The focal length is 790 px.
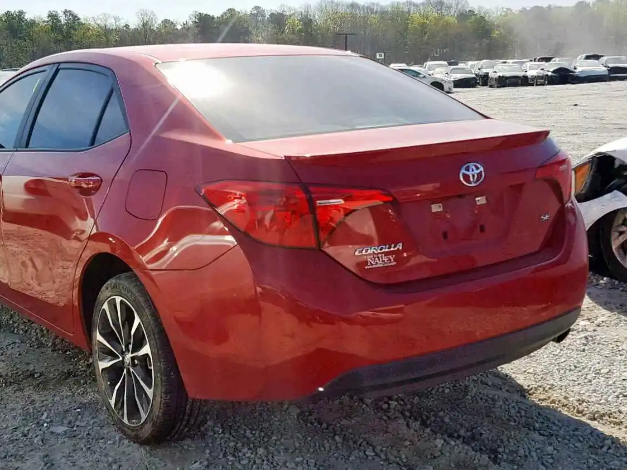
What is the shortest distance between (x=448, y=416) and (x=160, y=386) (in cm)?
128

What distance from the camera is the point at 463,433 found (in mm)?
3355

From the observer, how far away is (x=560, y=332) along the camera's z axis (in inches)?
124

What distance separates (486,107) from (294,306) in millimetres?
27742

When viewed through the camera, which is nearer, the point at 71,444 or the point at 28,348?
the point at 71,444

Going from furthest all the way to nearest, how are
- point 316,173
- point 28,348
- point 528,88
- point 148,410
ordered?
1. point 528,88
2. point 28,348
3. point 148,410
4. point 316,173

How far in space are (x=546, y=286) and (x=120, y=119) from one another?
1.85 meters

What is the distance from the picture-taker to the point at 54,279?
145 inches

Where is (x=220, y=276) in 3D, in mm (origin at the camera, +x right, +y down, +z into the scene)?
(-321, 144, 2730)

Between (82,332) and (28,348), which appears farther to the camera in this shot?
(28,348)

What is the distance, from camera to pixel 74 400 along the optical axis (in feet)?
12.4

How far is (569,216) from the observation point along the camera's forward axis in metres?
3.25

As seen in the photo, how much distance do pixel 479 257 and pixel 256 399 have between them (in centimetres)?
95

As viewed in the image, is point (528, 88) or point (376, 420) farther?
point (528, 88)

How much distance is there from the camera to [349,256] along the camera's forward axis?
2647mm

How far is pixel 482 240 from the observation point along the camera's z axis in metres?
2.91

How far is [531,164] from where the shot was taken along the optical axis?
3.06 m

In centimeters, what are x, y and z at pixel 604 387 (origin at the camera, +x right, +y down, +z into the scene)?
(139, 73, 385)

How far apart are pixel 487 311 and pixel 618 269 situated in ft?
9.20

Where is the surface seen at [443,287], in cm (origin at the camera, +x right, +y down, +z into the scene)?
(45, 18, 279)

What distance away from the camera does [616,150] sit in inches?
215

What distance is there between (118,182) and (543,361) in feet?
7.88

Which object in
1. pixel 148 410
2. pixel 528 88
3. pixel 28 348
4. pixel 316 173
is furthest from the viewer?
pixel 528 88
